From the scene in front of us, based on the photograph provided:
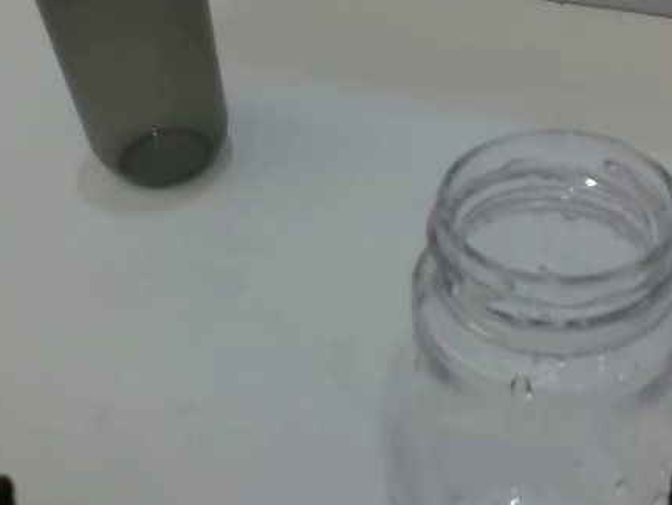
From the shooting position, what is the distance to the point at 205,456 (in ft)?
1.016

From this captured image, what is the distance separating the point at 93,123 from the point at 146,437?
0.486ft

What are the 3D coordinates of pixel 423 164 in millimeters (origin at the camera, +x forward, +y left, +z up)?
(415, -38, 38)

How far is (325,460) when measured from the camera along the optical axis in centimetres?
30.6

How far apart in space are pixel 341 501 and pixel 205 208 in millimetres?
155

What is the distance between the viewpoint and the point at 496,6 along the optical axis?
0.514 metres

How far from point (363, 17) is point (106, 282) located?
0.225 m

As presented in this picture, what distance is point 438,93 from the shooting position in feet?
1.494

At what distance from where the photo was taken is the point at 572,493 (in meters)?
0.290

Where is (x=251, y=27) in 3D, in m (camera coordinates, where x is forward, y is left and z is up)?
(0.515, 0.046, 0.122)

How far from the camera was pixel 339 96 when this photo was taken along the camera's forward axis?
1.504 ft

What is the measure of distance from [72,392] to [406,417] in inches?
4.68

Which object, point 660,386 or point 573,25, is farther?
point 573,25

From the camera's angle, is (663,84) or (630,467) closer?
(630,467)

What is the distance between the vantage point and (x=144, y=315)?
35.8 centimetres

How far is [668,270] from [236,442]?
0.555ft

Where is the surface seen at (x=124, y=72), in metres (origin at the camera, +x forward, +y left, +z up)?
(0.380, 0.085, 0.072)

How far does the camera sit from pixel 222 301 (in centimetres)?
36.0

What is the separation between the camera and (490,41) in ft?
1.600

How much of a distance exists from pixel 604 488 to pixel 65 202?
25.2 cm

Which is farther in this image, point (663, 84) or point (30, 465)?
point (663, 84)
